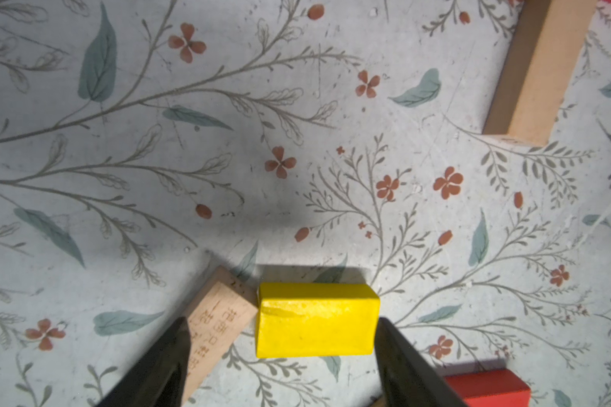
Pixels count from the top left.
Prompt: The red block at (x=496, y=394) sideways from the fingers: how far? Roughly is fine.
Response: right: 13 cm

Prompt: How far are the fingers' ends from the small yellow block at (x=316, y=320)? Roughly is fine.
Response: 4 cm

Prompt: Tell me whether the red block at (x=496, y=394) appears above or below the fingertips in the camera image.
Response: below

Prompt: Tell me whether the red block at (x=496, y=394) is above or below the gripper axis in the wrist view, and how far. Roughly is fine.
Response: down: 9 cm

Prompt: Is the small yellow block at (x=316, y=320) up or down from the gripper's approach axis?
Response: down

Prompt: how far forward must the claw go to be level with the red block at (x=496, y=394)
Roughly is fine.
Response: 2 cm

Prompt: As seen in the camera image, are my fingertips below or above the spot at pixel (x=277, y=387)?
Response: above

